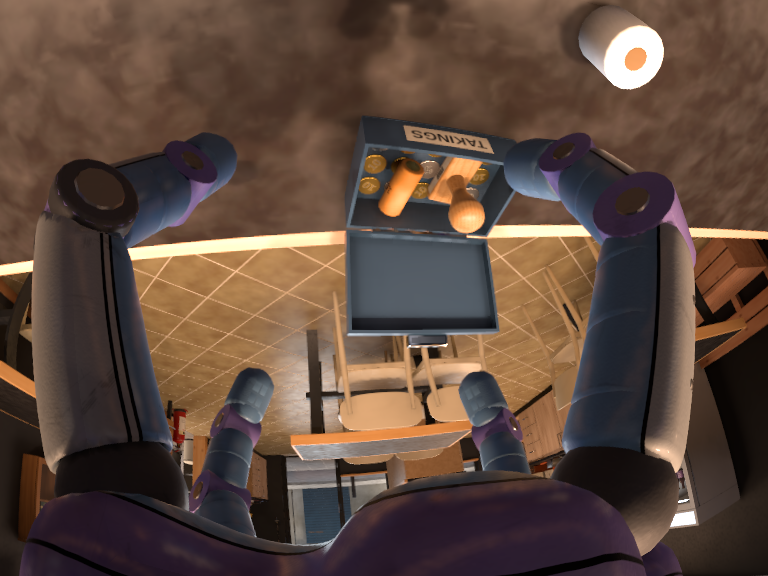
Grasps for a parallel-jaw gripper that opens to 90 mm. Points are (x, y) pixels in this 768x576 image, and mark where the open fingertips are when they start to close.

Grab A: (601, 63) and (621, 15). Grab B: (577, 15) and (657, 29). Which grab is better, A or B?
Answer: B

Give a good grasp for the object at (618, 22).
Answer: [[588, 75], [642, 7]]

